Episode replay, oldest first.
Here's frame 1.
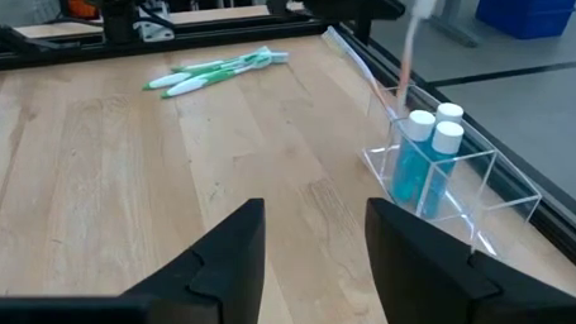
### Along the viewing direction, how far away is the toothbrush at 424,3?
36.2 cm

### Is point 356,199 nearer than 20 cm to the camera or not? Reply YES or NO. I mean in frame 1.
NO

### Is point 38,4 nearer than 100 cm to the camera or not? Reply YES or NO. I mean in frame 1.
NO

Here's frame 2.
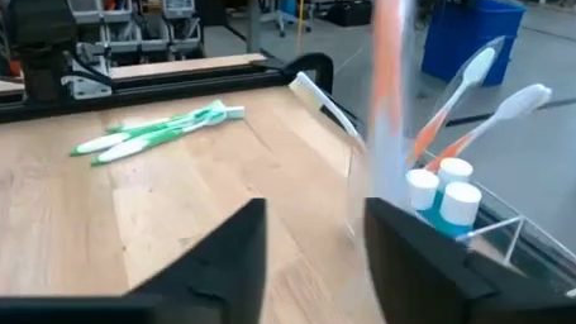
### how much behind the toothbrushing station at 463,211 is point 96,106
29.9 cm

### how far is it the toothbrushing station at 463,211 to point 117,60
213.0 cm

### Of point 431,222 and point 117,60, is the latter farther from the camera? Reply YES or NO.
YES

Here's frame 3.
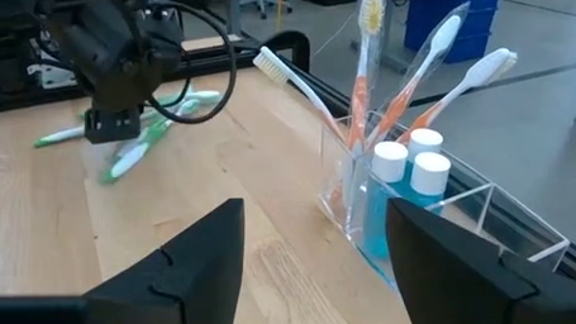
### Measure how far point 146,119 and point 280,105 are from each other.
17.6 cm

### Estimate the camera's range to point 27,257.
31.8 cm

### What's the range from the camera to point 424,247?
8.4 cm

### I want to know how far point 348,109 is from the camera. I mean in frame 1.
55.4 cm

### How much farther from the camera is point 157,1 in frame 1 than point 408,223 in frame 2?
199.9 cm

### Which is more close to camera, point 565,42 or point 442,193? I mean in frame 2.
point 442,193

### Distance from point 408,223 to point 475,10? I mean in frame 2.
316.3 cm

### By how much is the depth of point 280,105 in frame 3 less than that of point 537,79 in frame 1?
184.9 cm

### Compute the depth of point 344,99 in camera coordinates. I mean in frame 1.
57.4 cm

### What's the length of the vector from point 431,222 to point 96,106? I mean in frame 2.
48.6 cm

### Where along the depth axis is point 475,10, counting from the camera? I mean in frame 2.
278.4 cm

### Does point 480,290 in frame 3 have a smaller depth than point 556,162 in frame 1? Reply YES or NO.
YES

